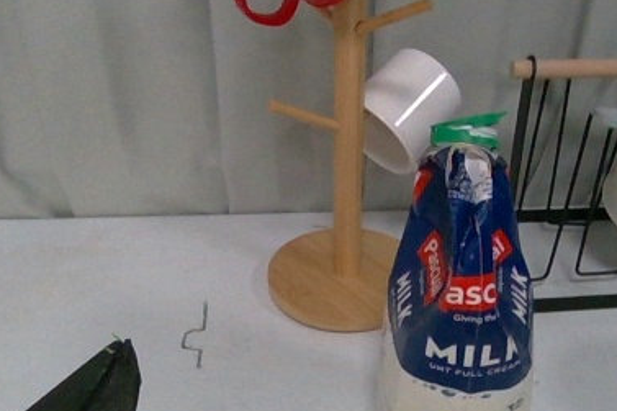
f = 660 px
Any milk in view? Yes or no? Yes
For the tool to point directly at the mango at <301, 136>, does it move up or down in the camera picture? Not in this picture
